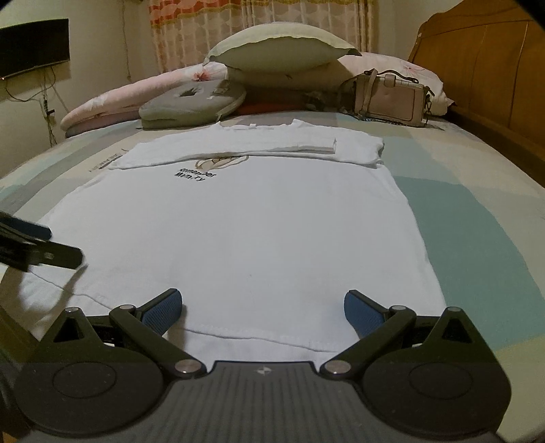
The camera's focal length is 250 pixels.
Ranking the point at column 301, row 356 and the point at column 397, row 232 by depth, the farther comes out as the point at column 397, row 232.
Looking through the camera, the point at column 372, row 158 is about 31.3 centimetres away.
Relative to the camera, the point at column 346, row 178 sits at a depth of 27.8 centimetres.
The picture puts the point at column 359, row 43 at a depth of 172.7 centimetres.
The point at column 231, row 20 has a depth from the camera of 181.9 centimetres.
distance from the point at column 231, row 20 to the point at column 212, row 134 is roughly 231.8 centimetres
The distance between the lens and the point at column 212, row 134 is 48.4 centimetres.
